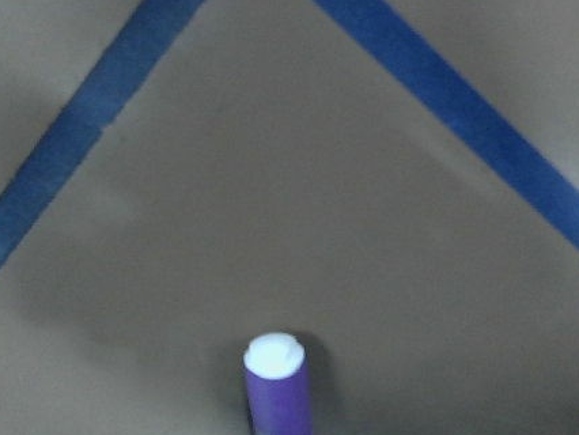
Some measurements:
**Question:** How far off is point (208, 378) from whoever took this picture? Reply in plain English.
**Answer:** Maybe 16.9 cm.

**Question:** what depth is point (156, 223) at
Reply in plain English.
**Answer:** Estimated at 15.2 cm.

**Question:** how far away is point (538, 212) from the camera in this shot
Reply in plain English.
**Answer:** 15.5 cm, roughly.

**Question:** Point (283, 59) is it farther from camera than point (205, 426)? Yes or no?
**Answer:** No

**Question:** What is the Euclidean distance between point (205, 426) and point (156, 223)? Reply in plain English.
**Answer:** Roughly 6.2 cm in a straight line.

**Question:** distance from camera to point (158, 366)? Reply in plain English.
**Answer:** Roughly 16.7 cm.

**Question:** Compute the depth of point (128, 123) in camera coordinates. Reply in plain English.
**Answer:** Close to 14.3 cm.

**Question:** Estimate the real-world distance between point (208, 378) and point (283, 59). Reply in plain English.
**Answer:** Estimated: 8.6 cm.

